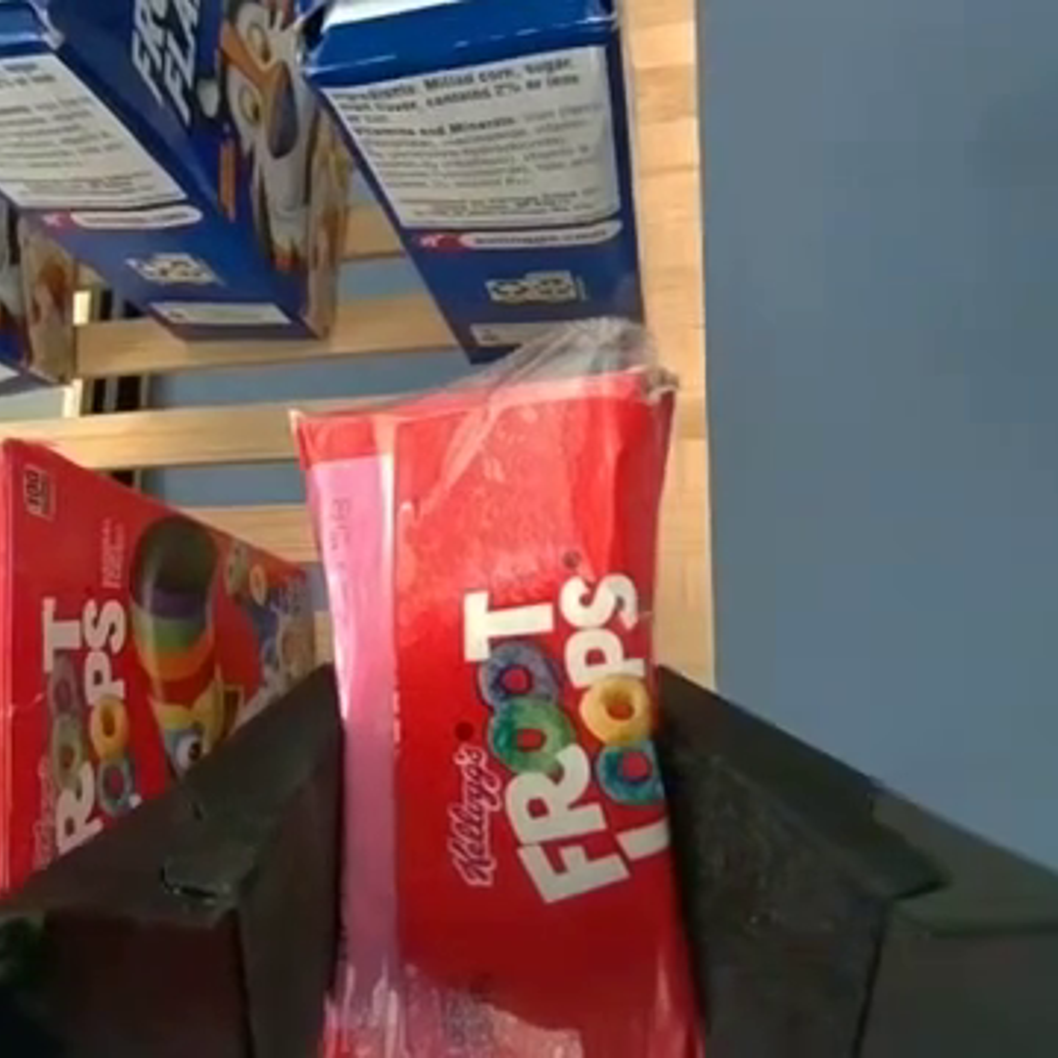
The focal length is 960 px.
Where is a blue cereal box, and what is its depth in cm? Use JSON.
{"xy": [468, 86], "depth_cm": 12.6}
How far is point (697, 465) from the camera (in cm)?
21.5
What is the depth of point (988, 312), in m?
0.359
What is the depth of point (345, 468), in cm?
9.3
